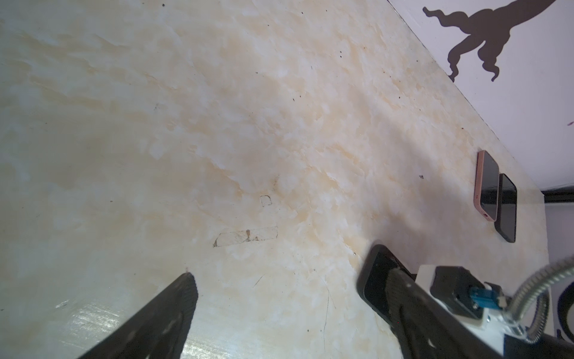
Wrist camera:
Q1. So is the point at (122, 94) further from the camera than 38 centimeters, would you say? Write 1 for yes and 0 for no.
A1. 0

Q2. i need the depth for the point at (304, 183)
(in centimetres)
A2. 25.6

Q3. Tell me how far into the scene the point at (291, 269) sits, measured from the camera. (in centimetres)
A3. 22.9

Q4. How far away does the point at (73, 305) sit from the point where this was shot in centimetres?
A4. 14.9

Q5. depth of the point at (354, 337)
(in centimetres)
A5. 24.8

